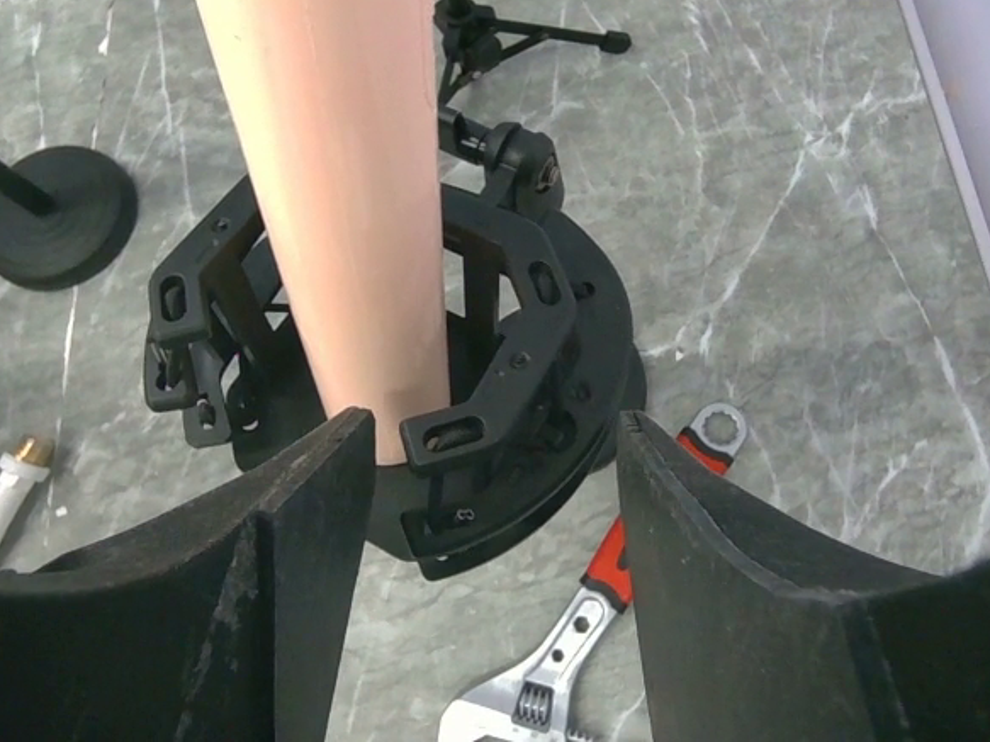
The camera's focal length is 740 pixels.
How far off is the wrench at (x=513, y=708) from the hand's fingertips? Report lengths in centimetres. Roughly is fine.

Roughly 30 cm

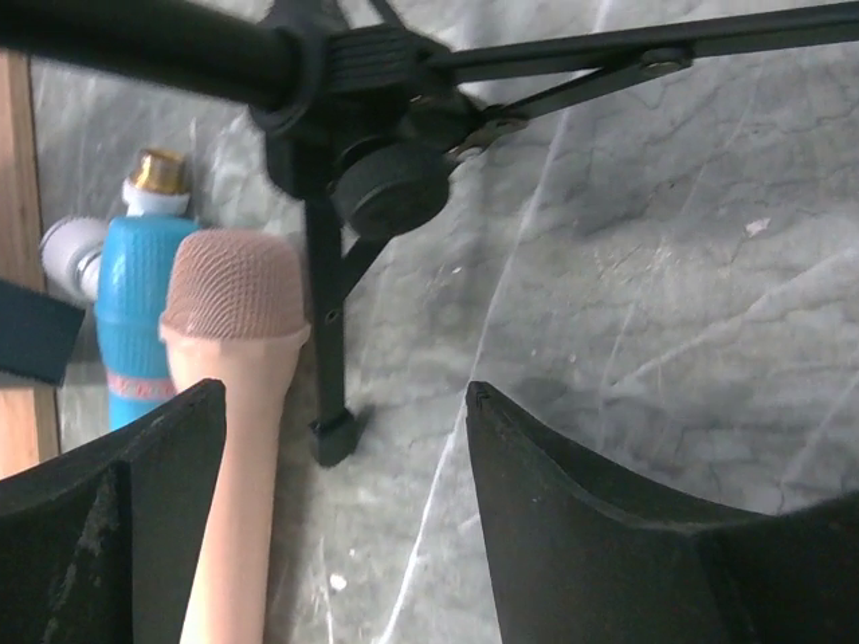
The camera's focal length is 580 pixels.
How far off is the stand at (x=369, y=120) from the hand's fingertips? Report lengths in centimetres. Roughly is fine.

Roughly 7 cm

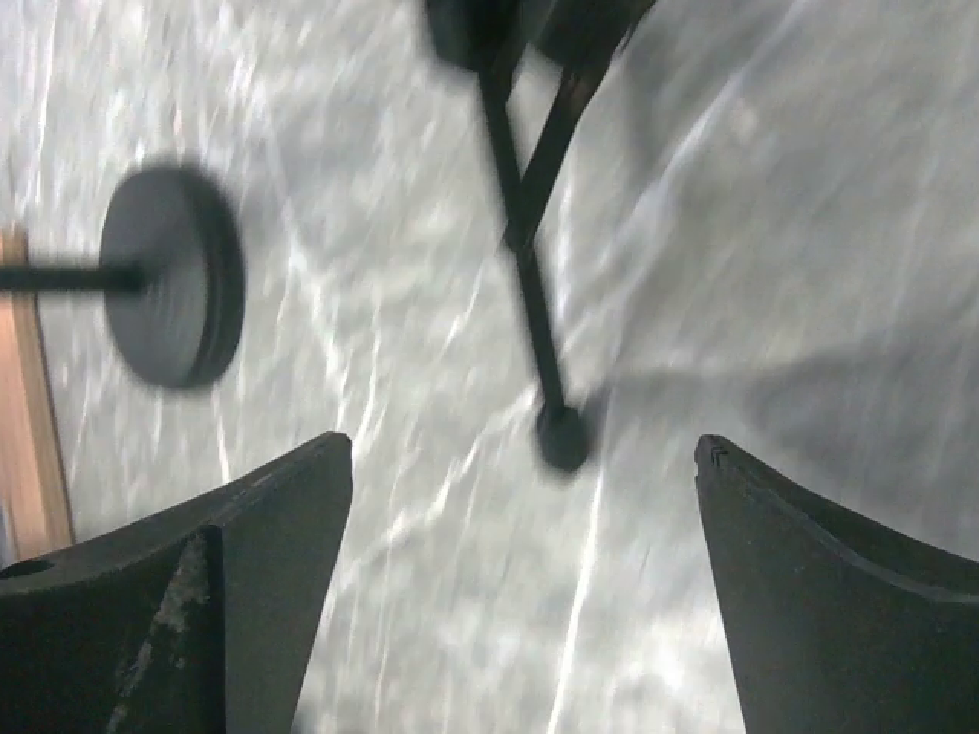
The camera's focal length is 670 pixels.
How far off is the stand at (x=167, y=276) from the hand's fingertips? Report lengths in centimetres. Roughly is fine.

Roughly 22 cm

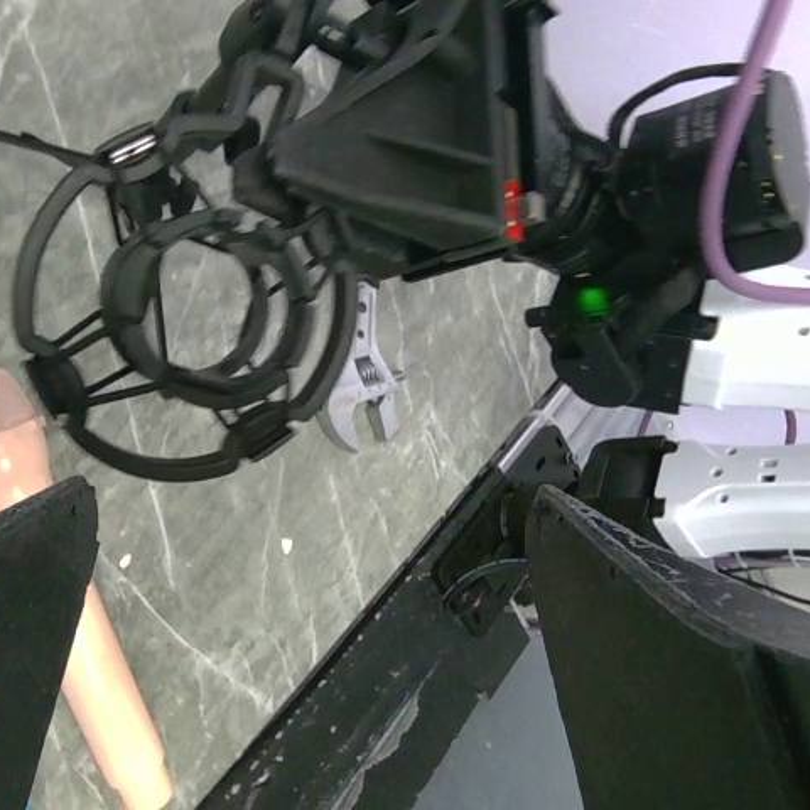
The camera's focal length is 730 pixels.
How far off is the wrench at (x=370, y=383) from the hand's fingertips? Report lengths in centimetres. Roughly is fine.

Roughly 36 cm

